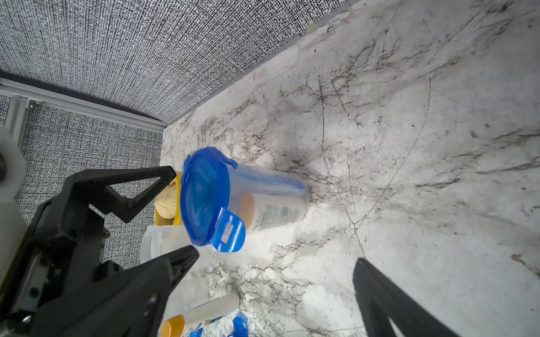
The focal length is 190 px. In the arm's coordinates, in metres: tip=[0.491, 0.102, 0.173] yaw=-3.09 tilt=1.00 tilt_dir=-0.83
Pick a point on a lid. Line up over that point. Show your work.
Lid: pixel (212, 225)
Where the gripper would land: (367, 241)
Gap right in the image ≈ -0.071 m
Gap up in the image ≈ 0.017 m
Image right, in the arm's axes = (cos(yaw), sin(yaw)) = (cos(-3.09), sin(-3.09)) = (-0.999, -0.052)
Image up, in the arm's axes = (-sin(yaw), cos(yaw)) = (0.052, -0.999)
Move = gap right × image right + gap up × image up = -0.071 × (-0.999, -0.052) + 0.017 × (0.052, -0.999) = (0.072, -0.013) m
Target = tip + move = (0.491, 0.102) + (0.072, -0.013) = (0.563, 0.089) m
Length of the move = √(0.072² + (-0.013)²) = 0.073 m
Lined up already (within 0.02 m)? 0.073 ≥ 0.02, so no
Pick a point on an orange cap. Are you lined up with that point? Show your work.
Orange cap: pixel (175, 324)
Where the gripper would land: (367, 241)
Gap right in the image ≈ -0.224 m
Gap up in the image ≈ -0.114 m
Image right, in the arm's axes = (cos(yaw), sin(yaw)) = (cos(-3.09), sin(-3.09)) = (-0.999, -0.052)
Image up, in the arm's axes = (-sin(yaw), cos(yaw)) = (0.052, -0.999)
Move = gap right × image right + gap up × image up = -0.224 × (-0.999, -0.052) + (-0.114) × (0.052, -0.999) = (0.218, 0.126) m
Target = tip + move = (0.491, 0.102) + (0.218, 0.126) = (0.709, 0.228) m
Length of the move = √(0.218² + 0.126²) = 0.252 m
Lined up (within 0.02 m)? 0.252 ≥ 0.02, so no
